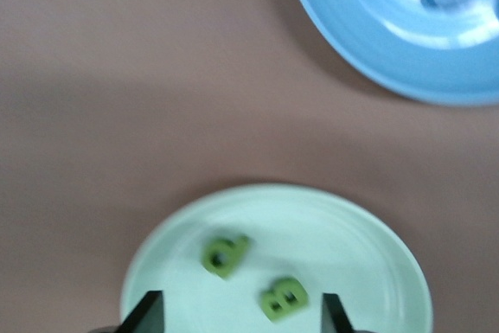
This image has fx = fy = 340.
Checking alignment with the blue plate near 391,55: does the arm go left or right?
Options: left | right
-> right
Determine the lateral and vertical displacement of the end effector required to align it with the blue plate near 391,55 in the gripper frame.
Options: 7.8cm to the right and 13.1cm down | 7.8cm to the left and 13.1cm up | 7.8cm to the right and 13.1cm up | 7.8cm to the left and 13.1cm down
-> 7.8cm to the right and 13.1cm up
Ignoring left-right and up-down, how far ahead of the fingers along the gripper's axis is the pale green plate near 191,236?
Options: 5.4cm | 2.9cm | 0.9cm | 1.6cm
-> 5.4cm
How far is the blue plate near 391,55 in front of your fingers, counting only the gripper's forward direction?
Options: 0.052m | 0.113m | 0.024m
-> 0.024m
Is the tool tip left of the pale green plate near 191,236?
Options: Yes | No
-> No
